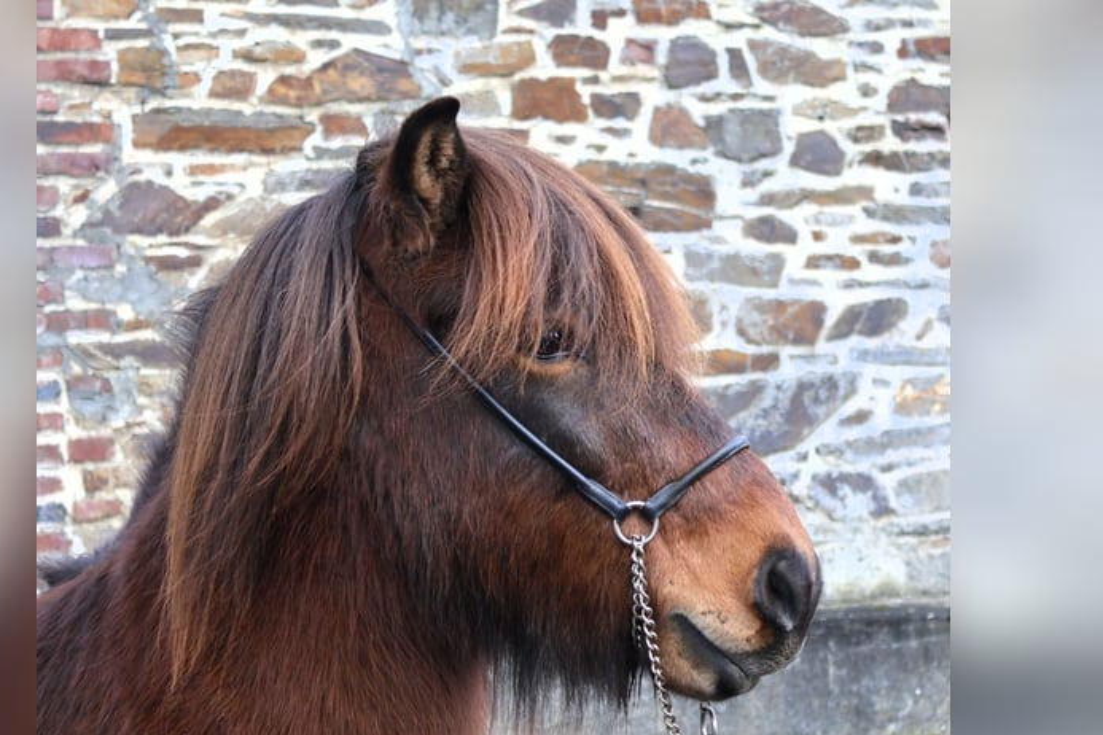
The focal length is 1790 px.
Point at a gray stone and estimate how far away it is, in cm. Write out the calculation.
Pixel: (782, 406)
Edges: (723, 416), (857, 390)
Span in the image = √((857 − 723)² + (416 − 390)²) = 136 px
Actual span ≈ 21.4 cm
Depth = focal length × actual span / span in the image = 1790 × 21.4 / 136 = 281.7 cm
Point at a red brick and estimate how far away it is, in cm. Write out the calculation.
Pixel: (74, 132)
Edges: (37, 132), (112, 134)
Span in the image = √((112 − 37)² + (134 − 132)²) = 75 px
Actual span ≈ 10.5 cm
Depth = focal length × actual span / span in the image = 1790 × 10.5 / 75 = 250.6 cm
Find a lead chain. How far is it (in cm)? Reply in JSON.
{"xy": [653, 649], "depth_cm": 140.7}
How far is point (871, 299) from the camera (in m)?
2.859
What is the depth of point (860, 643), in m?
2.782
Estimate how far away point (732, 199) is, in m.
2.787
